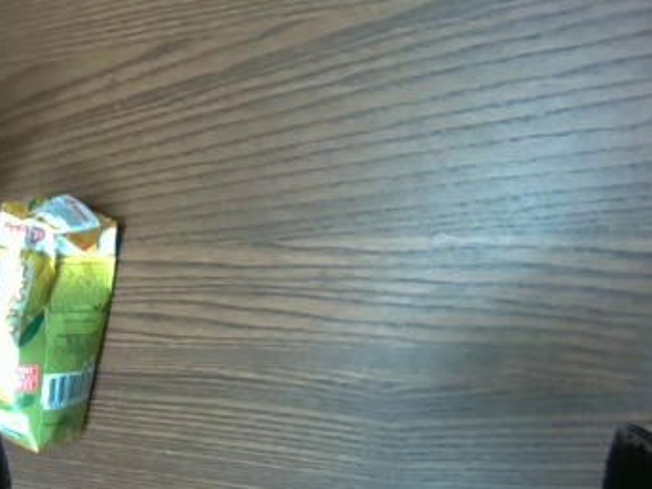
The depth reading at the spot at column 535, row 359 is 29.1 cm.
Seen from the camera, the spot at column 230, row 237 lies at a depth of 33.8 cm.
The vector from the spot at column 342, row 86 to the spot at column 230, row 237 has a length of 10.2 cm.
